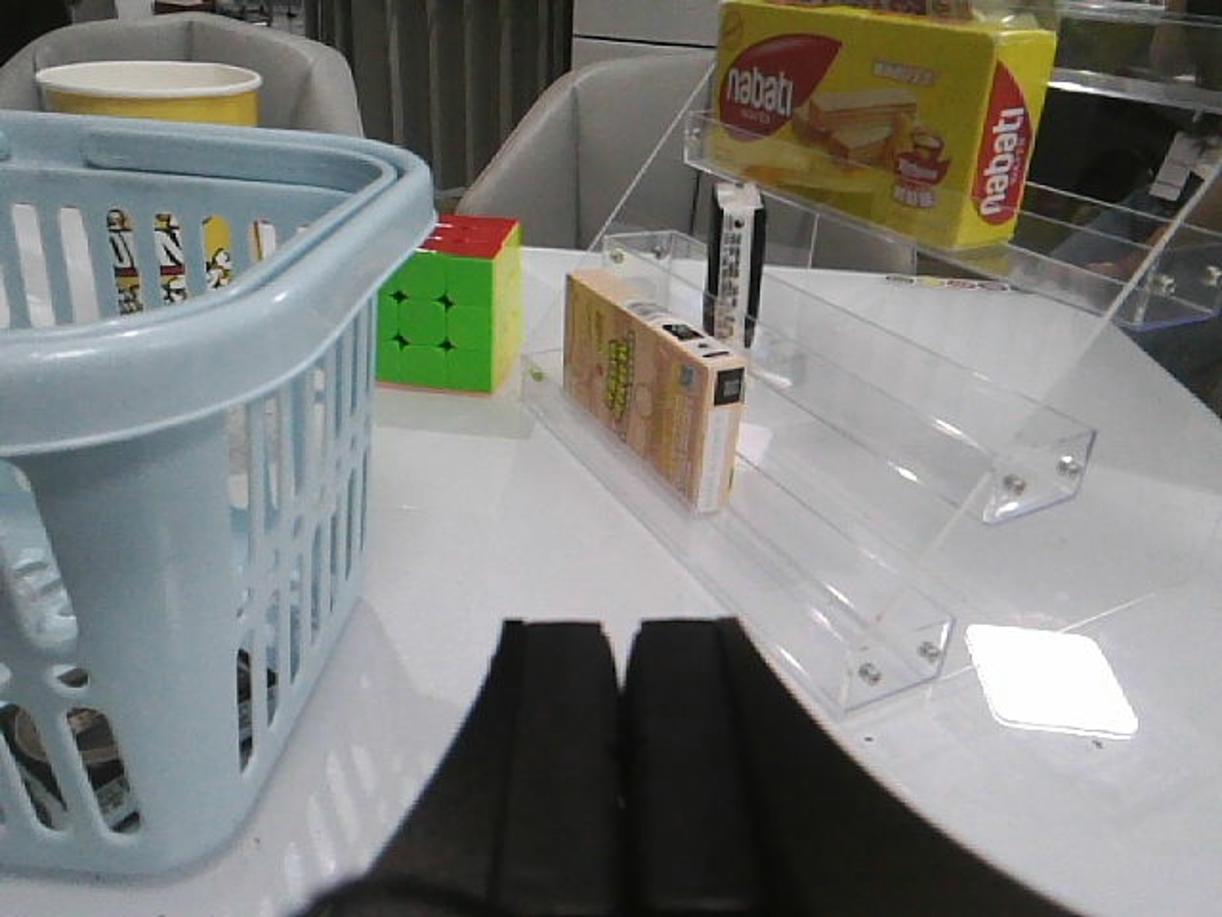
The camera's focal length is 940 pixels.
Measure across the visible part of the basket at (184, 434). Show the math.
Actual span ≈ 25.5 cm
Edge pixels: (216, 127), (216, 849)
Span in the image = 849 − 127 = 722 px
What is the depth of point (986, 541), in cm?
48.3
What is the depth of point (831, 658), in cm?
39.7
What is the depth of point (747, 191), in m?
0.486
